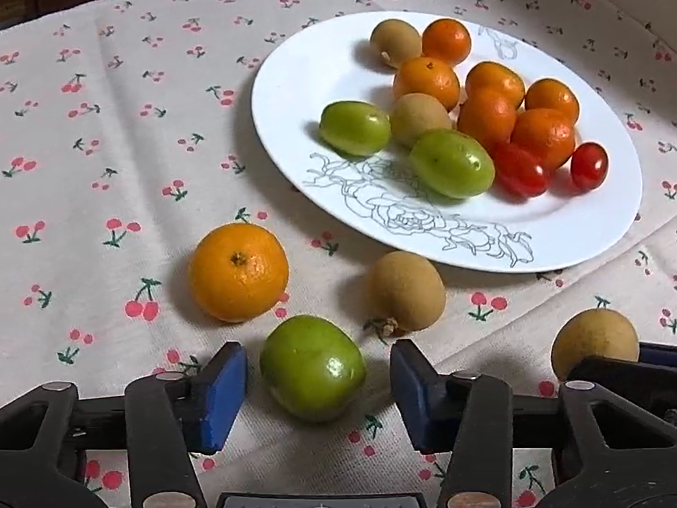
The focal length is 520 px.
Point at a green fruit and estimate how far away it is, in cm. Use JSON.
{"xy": [312, 367], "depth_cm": 14.5}
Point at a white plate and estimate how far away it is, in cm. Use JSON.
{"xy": [323, 65], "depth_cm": 27.4}
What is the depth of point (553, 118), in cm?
22.8
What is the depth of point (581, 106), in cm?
27.1
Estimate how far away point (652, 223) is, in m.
0.229
